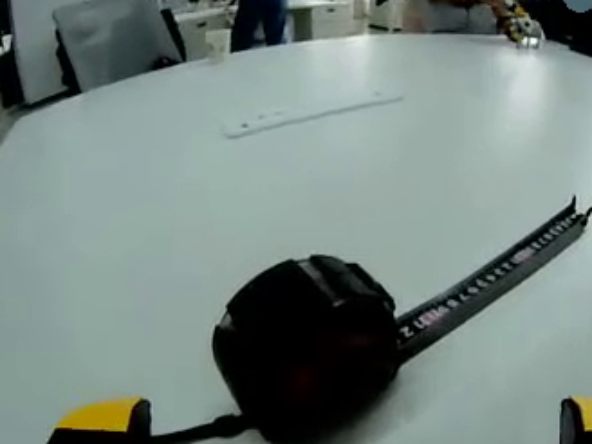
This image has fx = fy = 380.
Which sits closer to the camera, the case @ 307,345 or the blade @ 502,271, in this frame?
the case
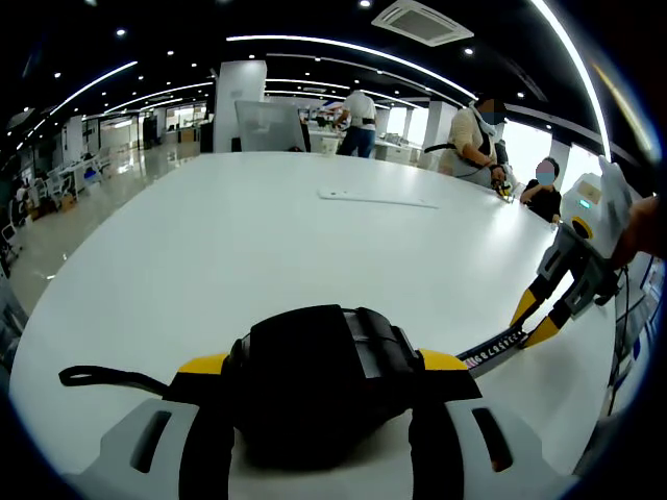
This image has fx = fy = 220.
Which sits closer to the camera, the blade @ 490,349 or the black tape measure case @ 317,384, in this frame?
the black tape measure case
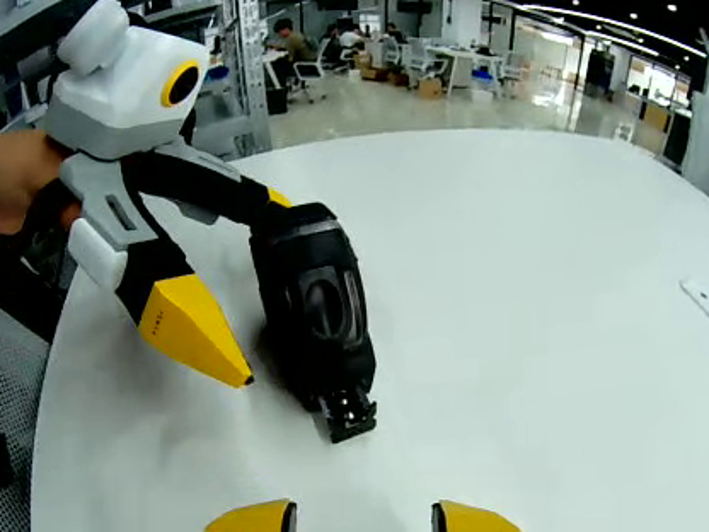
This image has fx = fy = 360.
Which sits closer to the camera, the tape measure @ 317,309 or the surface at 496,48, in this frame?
the tape measure @ 317,309
